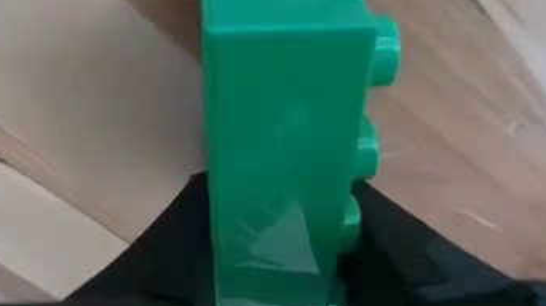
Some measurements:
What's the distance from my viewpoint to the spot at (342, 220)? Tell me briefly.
Roughly 7.7 cm from the viewpoint.

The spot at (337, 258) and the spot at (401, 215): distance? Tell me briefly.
1.2 cm

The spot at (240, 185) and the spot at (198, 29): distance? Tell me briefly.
It comes to 3.6 cm.

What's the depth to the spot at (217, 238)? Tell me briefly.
About 7.8 cm.

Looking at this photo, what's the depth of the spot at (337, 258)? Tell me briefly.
Around 8.5 cm.

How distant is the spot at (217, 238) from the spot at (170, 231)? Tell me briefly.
Around 0.7 cm.

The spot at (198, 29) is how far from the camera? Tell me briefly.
It's about 9.3 cm away.

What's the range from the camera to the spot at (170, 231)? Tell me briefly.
That's 7.8 cm.

